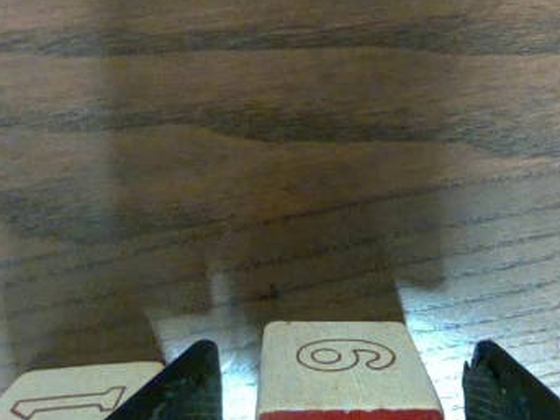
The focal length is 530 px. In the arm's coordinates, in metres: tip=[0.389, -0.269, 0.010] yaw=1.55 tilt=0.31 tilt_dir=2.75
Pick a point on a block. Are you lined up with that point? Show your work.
Block: at (347, 406)
Going straight down, the gripper lands at: (334, 372)
Error right in the picture ≈ 0.001 m
Error up in the picture ≈ 0.002 m
Picture right, in the arm's axes = (cos(yaw), sin(yaw)) = (cos(1.55), sin(1.55)) = (0.021, 1.000)
Picture up, in the arm's axes = (-sin(yaw), cos(yaw)) = (-1.000, 0.021)
Move = error right × picture right + error up × picture up = 0.001 × (0.021, 1.000) + 0.002 × (-1.000, 0.021) = (-0.002, 0.001) m
New position = tip + move = (0.389, -0.269) + (-0.002, 0.001) = (0.387, -0.268) m
Distance to move = √((-0.002)² + 0.001²) = 0.002 m
Lined up (within 0.02 m)? 0.002 < 0.02, so yes
